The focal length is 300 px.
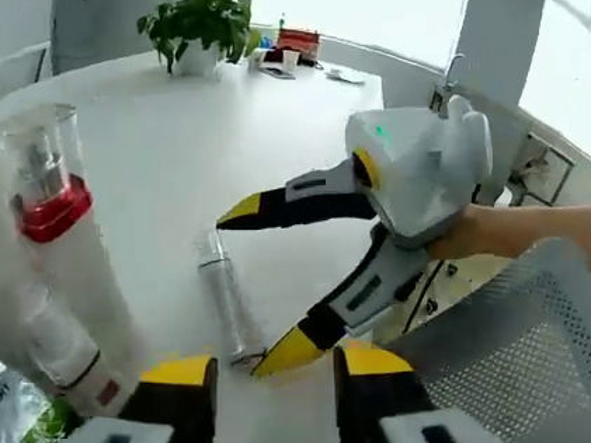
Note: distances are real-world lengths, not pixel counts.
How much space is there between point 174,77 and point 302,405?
0.89 meters

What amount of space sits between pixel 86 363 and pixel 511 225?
275mm

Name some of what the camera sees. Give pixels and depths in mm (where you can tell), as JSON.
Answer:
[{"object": "grey mesh chair", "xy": [522, 355]}, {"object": "potted plant", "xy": [188, 18], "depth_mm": 640}, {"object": "red-band bottle", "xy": [45, 180]}]

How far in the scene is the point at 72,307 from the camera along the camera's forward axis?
0.370 ft

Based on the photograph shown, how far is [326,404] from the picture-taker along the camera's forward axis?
175mm

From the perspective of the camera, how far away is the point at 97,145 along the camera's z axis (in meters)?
0.38

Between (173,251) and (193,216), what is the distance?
0.180 feet

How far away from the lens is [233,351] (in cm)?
18.6

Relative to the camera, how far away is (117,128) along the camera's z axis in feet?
1.44

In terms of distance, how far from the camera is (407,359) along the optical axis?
18.6cm

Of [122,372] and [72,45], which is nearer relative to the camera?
[122,372]

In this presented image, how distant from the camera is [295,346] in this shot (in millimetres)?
168

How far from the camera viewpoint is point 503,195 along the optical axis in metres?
1.01

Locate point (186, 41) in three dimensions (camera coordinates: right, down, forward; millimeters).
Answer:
(-310, -524, 701)

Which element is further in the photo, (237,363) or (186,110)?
(186,110)

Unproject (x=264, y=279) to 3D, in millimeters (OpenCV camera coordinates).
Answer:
(-27, 51, 254)

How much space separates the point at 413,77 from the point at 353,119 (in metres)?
2.17

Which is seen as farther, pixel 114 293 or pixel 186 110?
pixel 186 110
